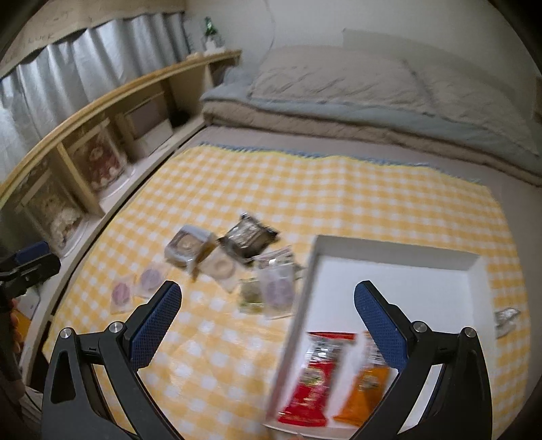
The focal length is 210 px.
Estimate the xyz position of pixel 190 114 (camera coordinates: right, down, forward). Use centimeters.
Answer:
(-37.8, -54.3, 90.2)

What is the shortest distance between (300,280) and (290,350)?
11.1 cm

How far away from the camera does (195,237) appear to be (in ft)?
1.173

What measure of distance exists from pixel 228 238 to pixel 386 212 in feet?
1.001

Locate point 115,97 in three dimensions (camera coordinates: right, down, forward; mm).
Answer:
(-421, -351, 390)

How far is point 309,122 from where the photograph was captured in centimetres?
64.9

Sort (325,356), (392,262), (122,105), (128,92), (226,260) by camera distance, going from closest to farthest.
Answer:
(325,356) → (392,262) → (226,260) → (128,92) → (122,105)

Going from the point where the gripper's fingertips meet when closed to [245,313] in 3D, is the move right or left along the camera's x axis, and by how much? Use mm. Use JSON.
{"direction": "left", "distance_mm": 31}

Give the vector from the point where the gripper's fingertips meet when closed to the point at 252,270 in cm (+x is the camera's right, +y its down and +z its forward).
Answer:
(-2.3, 4.2, 20.7)

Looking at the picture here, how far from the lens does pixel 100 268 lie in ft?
1.102

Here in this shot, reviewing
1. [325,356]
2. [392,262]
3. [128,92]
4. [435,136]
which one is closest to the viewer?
[325,356]

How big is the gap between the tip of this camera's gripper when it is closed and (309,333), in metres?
0.155

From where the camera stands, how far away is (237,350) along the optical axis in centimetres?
24.6

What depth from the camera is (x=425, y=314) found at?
221 mm

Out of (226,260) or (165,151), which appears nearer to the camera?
(226,260)

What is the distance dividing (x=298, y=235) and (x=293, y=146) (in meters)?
0.365

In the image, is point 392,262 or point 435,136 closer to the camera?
point 392,262

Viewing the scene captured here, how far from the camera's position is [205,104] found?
0.731m

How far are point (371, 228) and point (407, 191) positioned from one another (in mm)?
156

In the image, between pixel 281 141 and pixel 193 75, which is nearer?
pixel 281 141

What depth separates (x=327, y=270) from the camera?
310mm

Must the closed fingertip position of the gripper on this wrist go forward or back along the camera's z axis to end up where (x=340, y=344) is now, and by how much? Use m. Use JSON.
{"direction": "forward", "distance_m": 0.083}

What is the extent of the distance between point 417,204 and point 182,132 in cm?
82.7

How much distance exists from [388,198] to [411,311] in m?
0.245

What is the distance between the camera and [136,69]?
25.11 inches

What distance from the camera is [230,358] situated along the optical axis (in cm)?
23.9

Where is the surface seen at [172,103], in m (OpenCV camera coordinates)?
(-0.477, -0.606, 0.863)
